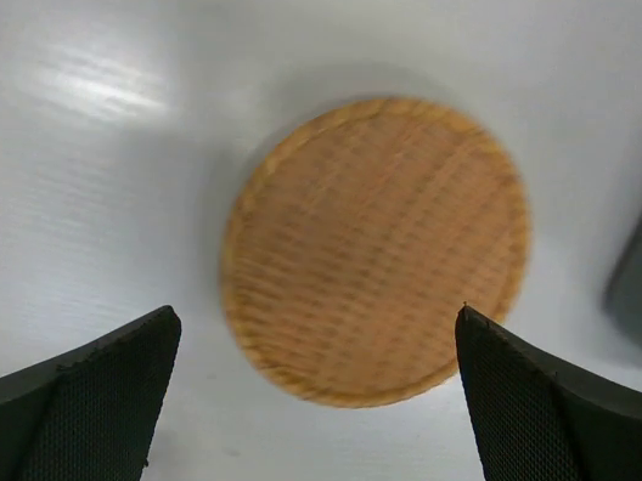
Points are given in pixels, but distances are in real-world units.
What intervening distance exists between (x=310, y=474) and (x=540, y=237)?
0.727ft

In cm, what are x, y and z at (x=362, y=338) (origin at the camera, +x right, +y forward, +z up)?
(2.6, 28.7, -5.9)

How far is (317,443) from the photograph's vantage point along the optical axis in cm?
31.3

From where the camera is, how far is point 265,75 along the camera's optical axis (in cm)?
24.1

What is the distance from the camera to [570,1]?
0.882 ft

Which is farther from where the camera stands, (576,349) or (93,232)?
(576,349)

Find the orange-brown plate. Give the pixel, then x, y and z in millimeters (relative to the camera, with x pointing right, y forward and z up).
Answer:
(376,249), at (32, 273, -5)

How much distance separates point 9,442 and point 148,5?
0.20 metres

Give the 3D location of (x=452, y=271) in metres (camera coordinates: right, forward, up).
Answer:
(0.081, 0.289, -0.019)

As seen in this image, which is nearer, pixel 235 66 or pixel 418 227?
pixel 235 66

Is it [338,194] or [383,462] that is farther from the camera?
[383,462]

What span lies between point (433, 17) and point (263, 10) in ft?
0.29

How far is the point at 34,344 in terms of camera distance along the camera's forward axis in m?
0.25

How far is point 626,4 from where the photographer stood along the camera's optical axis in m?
0.28

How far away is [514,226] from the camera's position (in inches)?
11.20

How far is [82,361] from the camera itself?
98 mm

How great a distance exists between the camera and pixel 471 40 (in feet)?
0.86

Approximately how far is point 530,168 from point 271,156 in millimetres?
161
